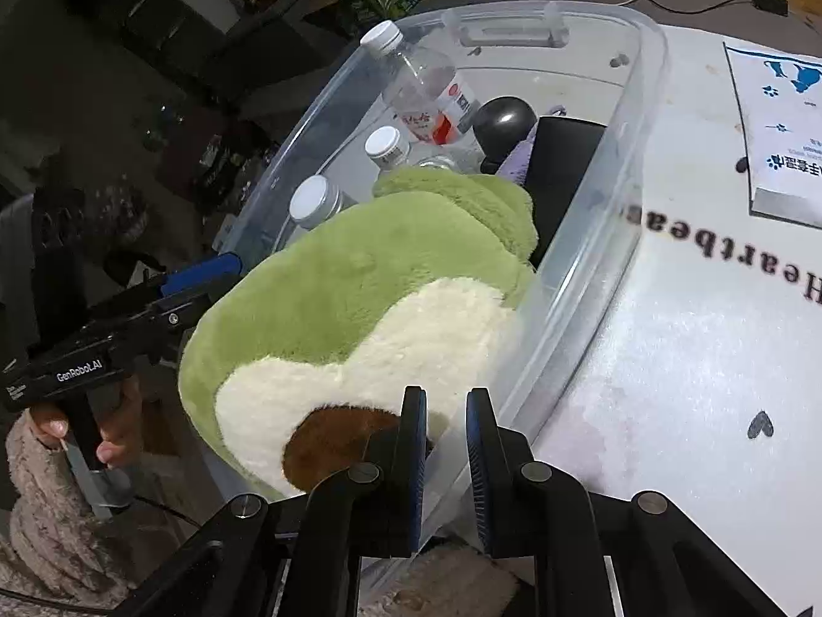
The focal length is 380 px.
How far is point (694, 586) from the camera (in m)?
0.045
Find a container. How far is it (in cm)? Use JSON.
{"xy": [544, 53], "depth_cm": 22.5}
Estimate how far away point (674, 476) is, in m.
0.243
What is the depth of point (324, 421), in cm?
13.8
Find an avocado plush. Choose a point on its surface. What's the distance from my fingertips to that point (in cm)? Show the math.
Where the fingertips would meet: pixel (450, 408), depth ≈ 12.9 cm
Avocado plush: pixel (406, 288), depth ≈ 14.6 cm
Forward = object depth - fingertip depth = 14.6 - 12.9 = 1.7 cm
Right of the fingertips ≈ -1.7 cm
Down from the fingertips ≈ -4.2 cm
Straight-line distance = √(forward² + right² + down²) = √(1.7² + (-1.7)² + (-4.2)²) = 4.8 cm
